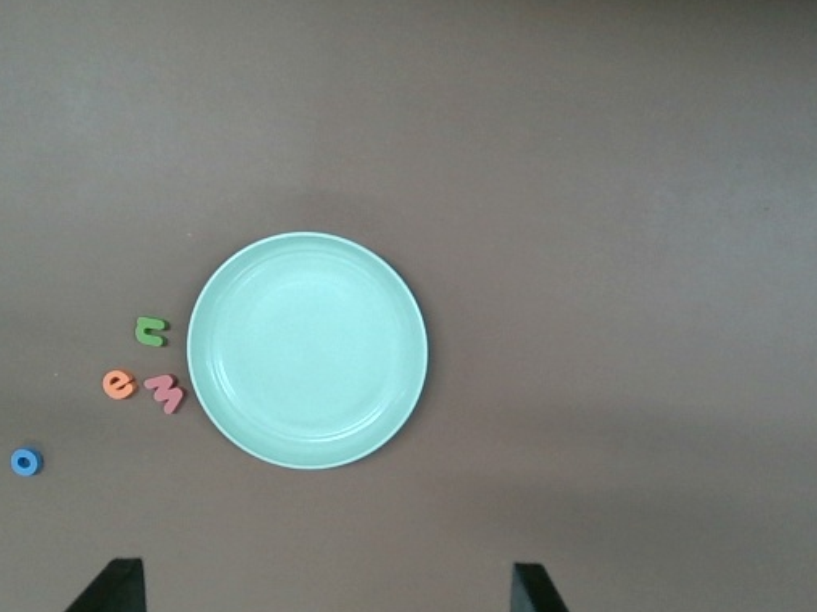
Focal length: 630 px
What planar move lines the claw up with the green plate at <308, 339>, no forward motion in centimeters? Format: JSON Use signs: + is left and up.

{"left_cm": 4.2, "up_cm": 2.6}

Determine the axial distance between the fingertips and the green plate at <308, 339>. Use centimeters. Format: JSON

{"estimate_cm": 37.4}

